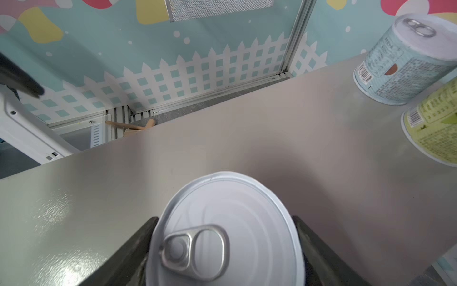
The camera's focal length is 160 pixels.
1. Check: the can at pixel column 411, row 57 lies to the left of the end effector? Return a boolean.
False
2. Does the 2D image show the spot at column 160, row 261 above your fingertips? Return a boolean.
False.
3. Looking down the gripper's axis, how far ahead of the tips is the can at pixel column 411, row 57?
Roughly 0.114 metres.
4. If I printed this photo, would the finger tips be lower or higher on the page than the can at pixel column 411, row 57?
Lower.
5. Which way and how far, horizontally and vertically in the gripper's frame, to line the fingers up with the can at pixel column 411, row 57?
Right: 0.191 metres / up: 0.082 metres.
